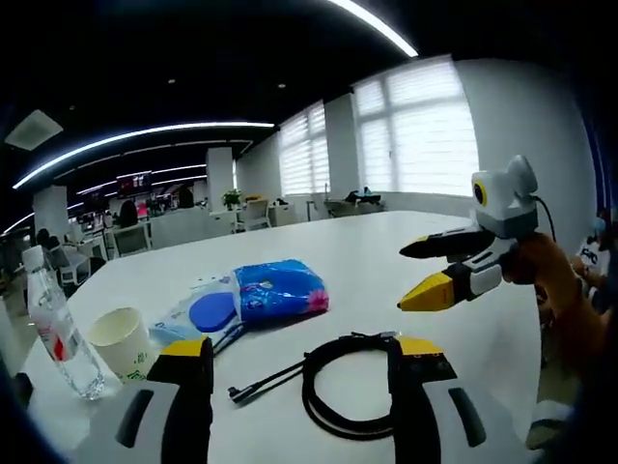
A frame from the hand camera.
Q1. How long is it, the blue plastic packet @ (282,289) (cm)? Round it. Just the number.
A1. 12

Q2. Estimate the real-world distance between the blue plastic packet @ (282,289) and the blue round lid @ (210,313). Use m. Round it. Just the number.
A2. 0.12

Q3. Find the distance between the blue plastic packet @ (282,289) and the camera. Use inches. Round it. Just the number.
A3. 11

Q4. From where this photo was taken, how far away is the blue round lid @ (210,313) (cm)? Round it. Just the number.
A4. 28

